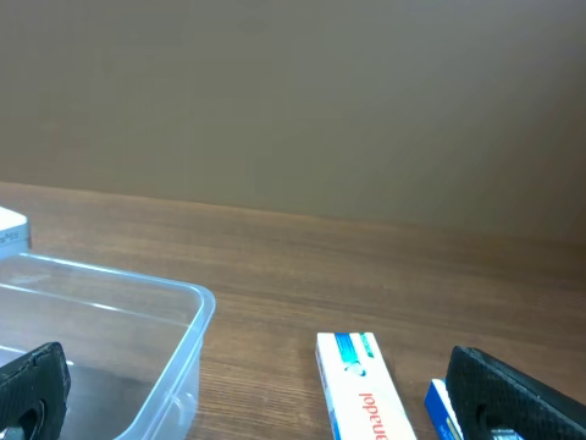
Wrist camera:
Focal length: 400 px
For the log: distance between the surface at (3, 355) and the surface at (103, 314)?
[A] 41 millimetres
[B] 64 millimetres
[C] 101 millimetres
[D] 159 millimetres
C
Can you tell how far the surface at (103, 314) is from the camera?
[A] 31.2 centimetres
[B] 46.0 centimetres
A
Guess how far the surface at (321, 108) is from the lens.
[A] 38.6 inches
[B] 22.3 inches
B
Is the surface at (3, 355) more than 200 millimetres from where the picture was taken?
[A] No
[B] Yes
B
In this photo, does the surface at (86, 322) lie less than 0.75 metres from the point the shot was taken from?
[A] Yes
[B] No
A
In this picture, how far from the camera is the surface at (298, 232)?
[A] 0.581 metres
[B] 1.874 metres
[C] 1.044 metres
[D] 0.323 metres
A
